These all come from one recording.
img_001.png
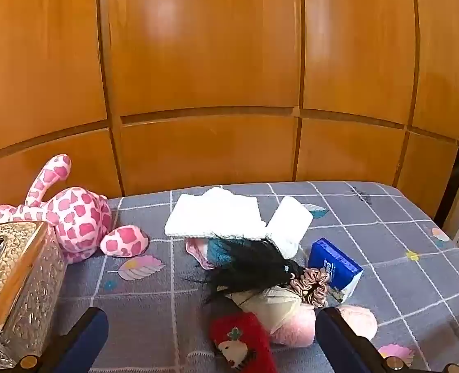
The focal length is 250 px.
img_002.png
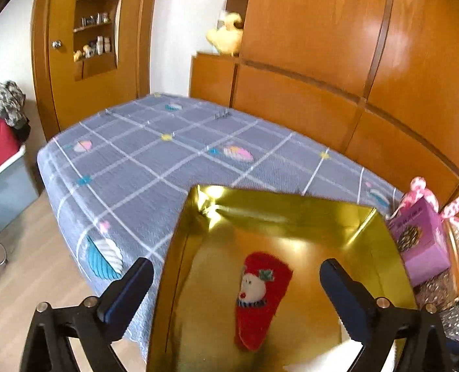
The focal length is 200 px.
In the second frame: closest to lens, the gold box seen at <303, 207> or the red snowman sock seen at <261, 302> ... the red snowman sock
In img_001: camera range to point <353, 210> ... 46.2 cm
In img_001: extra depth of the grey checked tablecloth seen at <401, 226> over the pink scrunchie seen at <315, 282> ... 18.0 cm
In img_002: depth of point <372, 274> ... 21.2 cm
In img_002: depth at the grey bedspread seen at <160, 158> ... 36.8 cm
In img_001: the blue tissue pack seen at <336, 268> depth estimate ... 26.7 cm
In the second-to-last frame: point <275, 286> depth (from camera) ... 22.8 cm
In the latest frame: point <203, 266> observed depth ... 21.6 cm
